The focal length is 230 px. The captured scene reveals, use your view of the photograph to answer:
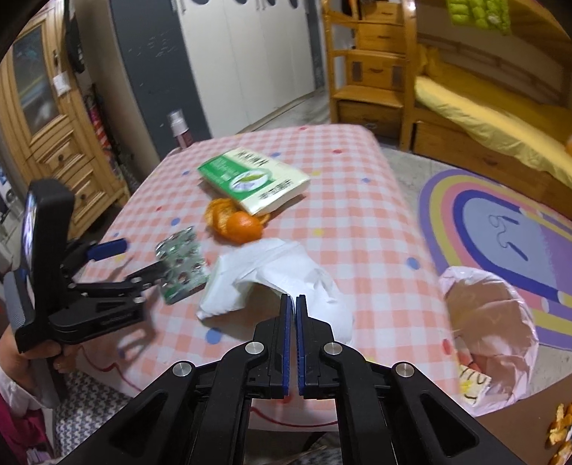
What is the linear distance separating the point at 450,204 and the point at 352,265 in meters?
0.922

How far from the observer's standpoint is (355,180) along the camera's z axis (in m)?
0.285

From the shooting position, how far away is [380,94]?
3.778 feet

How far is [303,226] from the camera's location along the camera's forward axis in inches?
9.44

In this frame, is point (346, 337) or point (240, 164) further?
point (240, 164)

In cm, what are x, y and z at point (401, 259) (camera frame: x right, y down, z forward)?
(10.7, 2.4, 19.5)

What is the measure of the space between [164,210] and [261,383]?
1.015 ft

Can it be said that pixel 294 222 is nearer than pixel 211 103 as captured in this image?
Yes

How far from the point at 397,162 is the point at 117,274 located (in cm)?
124.0

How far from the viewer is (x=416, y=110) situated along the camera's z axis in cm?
95.6

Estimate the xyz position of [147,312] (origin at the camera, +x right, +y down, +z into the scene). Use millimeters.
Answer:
(-138, 77, 190)

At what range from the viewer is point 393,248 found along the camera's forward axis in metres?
0.204

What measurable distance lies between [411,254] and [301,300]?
146 millimetres

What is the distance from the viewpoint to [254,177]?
27.3cm

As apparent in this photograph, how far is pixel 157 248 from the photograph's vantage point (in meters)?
0.225

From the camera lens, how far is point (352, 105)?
4.010 feet

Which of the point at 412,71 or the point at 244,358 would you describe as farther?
the point at 412,71

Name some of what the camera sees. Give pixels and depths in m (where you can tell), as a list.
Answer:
- checked table (346,185): 0.280 m
- rainbow rug (514,230)
- pink trash bag (488,329)
- bunk bed (496,103)
- white tissue (274,276): 0.141 m
